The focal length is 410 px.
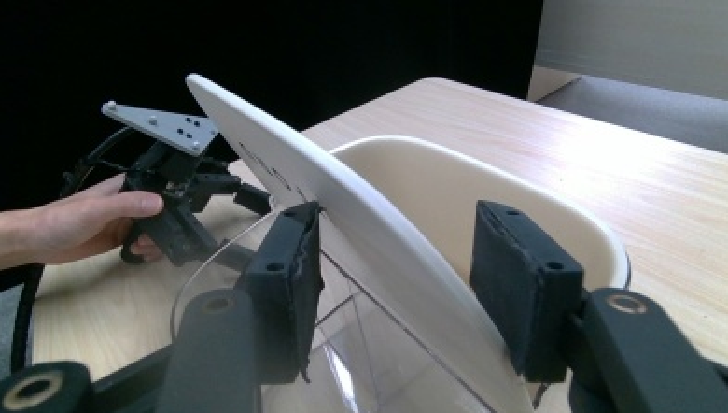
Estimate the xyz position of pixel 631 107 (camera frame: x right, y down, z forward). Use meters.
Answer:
(1.019, -0.377, 1.537)

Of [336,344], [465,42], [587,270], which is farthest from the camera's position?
[465,42]

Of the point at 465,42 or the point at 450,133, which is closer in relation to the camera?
the point at 450,133

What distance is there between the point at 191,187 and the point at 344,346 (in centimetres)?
20.4

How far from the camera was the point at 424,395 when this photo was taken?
253 mm

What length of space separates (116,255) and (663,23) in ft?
5.911

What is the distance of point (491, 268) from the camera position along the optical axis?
9.1 centimetres

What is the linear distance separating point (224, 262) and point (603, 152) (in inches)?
15.84

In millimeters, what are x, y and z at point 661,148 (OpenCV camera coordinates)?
(315, -61, 427)

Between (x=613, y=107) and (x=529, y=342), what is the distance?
1.803 metres

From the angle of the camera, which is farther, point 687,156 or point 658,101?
point 658,101

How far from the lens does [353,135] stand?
564 millimetres

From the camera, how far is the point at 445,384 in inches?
10.13

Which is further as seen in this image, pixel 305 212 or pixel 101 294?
pixel 101 294

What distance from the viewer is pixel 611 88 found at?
1705 mm

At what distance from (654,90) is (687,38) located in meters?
0.245

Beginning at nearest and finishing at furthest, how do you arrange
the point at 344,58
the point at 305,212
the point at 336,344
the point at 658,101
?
1. the point at 305,212
2. the point at 336,344
3. the point at 344,58
4. the point at 658,101

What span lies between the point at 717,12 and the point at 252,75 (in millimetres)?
1482

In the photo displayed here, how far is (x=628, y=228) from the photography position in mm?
340

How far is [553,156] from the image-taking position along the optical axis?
0.447 m

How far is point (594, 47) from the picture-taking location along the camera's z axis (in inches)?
65.08

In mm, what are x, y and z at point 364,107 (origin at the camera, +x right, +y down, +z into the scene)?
(1, -155, 638)

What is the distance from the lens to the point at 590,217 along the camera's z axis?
156 mm
